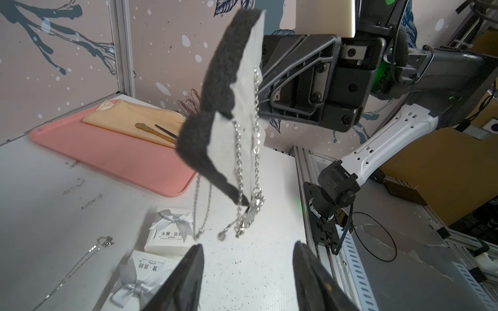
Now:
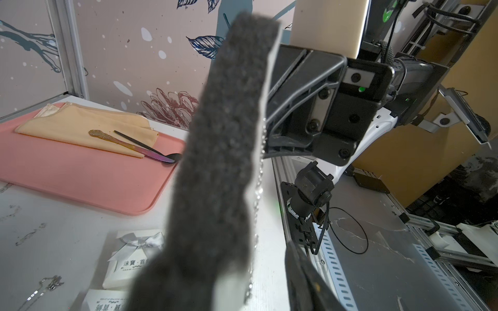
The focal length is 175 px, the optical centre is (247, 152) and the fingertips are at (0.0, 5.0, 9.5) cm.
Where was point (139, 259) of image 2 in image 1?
[173, 232]
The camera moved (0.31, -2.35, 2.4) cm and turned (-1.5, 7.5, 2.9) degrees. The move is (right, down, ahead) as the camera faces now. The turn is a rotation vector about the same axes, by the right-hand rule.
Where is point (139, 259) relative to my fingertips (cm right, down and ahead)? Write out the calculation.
Same point in image 1: (173, 232)
Lens distortion: small
Without the rotation = (173, 232) rotated by (1.5, -7.5, -2.9) degrees = (150, 236)
Shift in y = 236 − 259 = -23 px
Pixels from centre = 236 − 152 = 84 px
Depth = (focal length × move down − pixels from centre × move ahead) ÷ shift = (175 × (-2.35) − 84 × 2.4) ÷ (-23) = (-411.25 − 201.6) ÷ (-23) = -612.85 ÷ (-23) = 26.6 cm
Right of the camera ≈ -16.4 cm
Down from the camera ≈ 15.3 cm
From the fingertips = (right, down, depth) − fingertips = (-16.4, 15.3, 26.6) − (0.0, 5.0, 9.5) = (-16.4, 10.3, 17.1) cm
Would closing now pinch that exact spot? no
